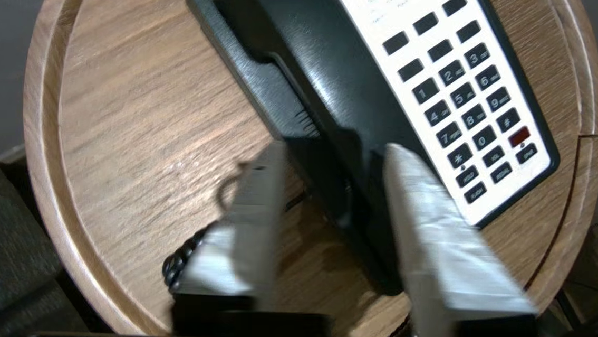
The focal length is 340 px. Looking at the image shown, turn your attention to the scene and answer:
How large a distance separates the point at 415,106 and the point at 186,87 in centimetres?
14.5

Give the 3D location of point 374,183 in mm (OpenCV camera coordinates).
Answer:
(38, 8, 172)

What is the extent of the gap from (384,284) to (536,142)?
0.127 m

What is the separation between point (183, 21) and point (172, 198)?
11.6cm

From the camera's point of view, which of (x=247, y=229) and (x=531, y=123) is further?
(x=531, y=123)

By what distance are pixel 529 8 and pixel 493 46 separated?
10.0 centimetres

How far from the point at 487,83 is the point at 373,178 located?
0.093m

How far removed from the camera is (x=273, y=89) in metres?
0.188

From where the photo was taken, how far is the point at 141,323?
217 mm

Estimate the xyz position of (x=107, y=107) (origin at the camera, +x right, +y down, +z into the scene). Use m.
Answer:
(-0.122, -0.039, 0.218)

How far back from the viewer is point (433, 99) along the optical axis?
0.188 meters

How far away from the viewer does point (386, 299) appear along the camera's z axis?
0.796ft

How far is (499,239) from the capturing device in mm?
248

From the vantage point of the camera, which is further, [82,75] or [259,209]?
[82,75]

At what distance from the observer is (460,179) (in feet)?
0.645

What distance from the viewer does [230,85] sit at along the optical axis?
0.747 feet

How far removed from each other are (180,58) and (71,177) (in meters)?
0.103

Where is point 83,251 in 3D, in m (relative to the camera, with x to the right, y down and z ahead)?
(-0.135, 0.052, 0.215)

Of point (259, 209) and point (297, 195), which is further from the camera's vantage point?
point (297, 195)

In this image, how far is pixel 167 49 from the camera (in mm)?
222

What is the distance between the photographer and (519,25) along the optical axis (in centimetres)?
25.2
